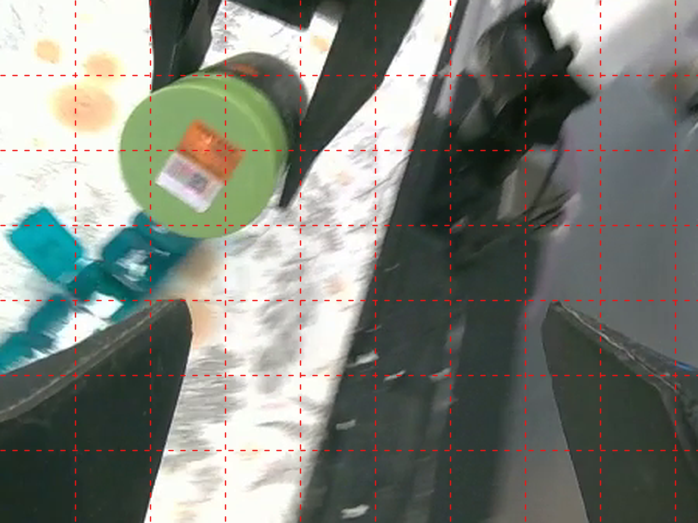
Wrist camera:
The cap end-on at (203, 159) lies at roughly 18.9 centimetres from the camera.
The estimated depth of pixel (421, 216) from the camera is 49.2 centimetres.
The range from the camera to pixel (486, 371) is 45.1 centimetres.
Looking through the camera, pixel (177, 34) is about 21.3 centimetres away.
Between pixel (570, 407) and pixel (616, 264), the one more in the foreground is pixel (570, 407).
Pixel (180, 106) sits 18.2 centimetres from the camera.
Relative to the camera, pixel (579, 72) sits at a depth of 40.6 centimetres.
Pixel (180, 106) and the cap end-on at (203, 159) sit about 1.7 centimetres from each other.
